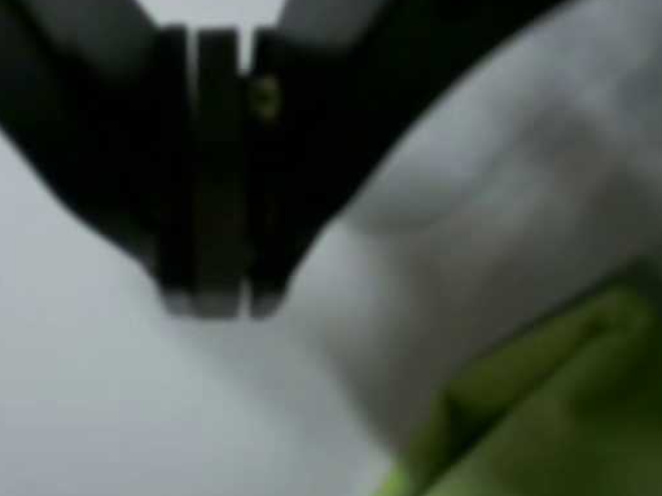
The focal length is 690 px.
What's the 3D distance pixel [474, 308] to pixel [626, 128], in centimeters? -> Straight line: 6 centimeters.
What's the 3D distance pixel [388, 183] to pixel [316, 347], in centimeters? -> Straight line: 5 centimeters.
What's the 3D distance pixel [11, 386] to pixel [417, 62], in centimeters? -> Straight line: 15 centimeters.
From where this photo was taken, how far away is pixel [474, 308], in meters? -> Looks like 0.21 meters.
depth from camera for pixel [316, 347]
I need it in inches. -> Roughly 8 inches from the viewpoint.
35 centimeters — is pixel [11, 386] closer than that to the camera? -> yes
